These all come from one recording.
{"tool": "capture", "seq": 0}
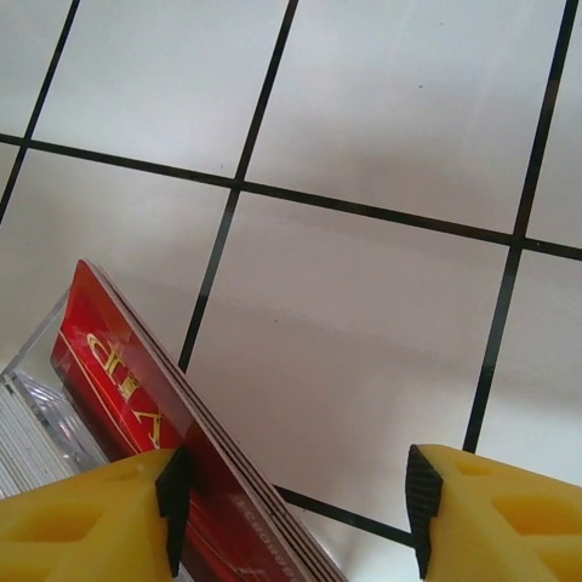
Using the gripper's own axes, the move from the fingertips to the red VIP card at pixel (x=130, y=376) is 3.3 centimetres to the left, 1.6 centimetres up and 0.9 centimetres forward.
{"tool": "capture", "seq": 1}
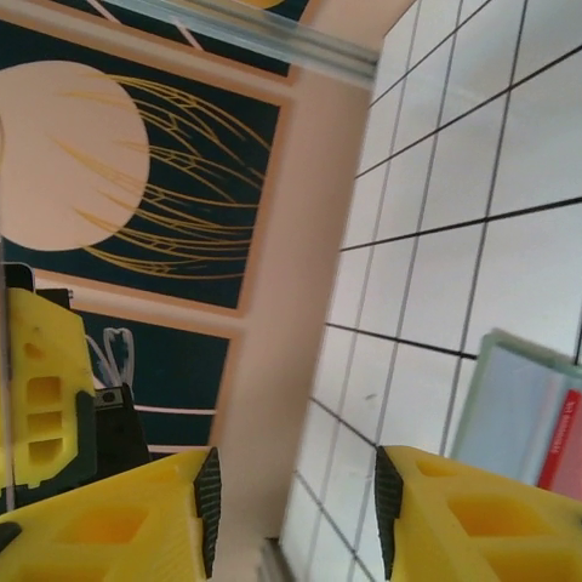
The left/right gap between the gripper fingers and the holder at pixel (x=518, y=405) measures 12.8 centimetres to the right.
